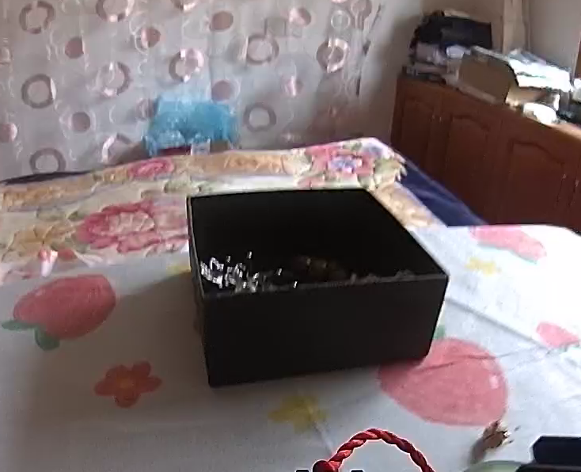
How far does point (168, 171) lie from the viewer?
1362 mm

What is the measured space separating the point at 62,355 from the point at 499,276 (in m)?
0.323

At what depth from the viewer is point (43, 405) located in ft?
0.730

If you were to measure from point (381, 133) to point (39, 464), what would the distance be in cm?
233.9

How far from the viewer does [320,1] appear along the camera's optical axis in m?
1.985

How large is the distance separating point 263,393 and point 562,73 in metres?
1.912

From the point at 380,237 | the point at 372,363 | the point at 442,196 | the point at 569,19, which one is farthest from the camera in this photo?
the point at 569,19

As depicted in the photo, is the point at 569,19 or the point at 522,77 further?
the point at 569,19

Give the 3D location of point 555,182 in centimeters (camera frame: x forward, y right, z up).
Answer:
(144.9, 85.9, 22.2)

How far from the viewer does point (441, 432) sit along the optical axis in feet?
0.712

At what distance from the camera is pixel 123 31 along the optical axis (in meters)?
1.820

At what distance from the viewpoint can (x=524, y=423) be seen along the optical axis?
0.222 meters

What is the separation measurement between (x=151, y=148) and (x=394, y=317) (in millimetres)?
1857

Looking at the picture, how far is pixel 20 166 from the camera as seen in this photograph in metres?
1.871

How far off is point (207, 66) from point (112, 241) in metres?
1.267

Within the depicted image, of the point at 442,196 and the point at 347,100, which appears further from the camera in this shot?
the point at 347,100

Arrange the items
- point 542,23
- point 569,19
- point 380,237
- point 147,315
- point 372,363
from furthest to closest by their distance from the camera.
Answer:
point 542,23 → point 569,19 → point 380,237 → point 147,315 → point 372,363

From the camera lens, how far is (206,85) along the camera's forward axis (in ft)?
6.733

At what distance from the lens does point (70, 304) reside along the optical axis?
1.010ft

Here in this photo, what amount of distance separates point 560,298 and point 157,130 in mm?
1917

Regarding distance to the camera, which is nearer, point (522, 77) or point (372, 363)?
point (372, 363)

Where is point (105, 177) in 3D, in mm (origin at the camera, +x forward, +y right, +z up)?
(1335, -527, 191)

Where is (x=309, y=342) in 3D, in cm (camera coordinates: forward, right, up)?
(24.1, 1.0, -5.4)
